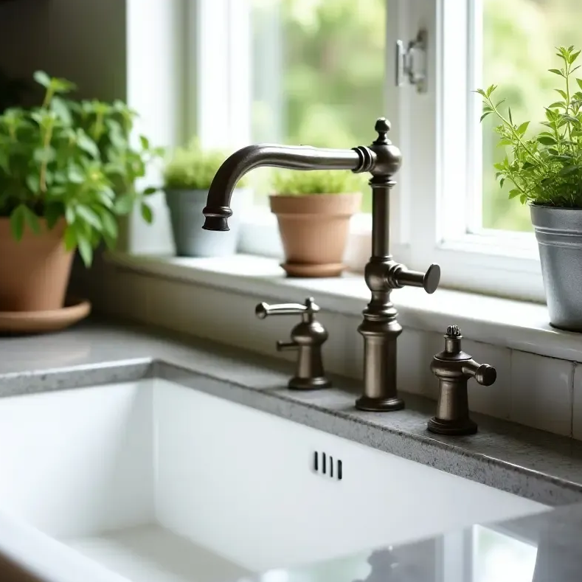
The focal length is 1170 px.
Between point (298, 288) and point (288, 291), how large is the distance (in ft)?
0.09

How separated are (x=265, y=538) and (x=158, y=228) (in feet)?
2.79

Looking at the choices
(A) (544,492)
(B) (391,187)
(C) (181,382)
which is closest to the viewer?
(A) (544,492)

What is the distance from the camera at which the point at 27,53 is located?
8.35 feet

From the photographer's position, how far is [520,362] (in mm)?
1421

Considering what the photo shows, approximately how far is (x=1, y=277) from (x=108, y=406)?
38 centimetres

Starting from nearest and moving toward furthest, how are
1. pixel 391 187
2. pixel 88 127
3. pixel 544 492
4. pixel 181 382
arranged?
pixel 544 492 < pixel 391 187 < pixel 181 382 < pixel 88 127

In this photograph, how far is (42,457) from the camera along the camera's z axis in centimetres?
177

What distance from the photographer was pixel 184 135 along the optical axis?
2.33 m

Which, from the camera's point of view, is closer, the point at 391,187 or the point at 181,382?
the point at 391,187

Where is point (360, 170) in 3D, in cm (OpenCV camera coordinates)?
(9, -15, 145)

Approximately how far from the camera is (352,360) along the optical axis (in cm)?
170

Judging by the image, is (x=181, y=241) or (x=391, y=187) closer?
(x=391, y=187)

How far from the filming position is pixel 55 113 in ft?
6.71

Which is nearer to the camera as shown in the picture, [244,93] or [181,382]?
[181,382]

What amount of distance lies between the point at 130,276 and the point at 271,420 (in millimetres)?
770

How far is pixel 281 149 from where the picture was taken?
4.47 feet

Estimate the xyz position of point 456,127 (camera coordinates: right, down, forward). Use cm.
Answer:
(25, -25, 176)

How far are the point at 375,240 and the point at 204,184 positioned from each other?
67 cm

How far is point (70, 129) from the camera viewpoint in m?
2.04

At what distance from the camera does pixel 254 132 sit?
2.26 metres

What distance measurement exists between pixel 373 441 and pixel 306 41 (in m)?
0.93

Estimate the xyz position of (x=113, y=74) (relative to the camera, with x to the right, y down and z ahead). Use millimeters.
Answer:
(-349, -426, 2280)
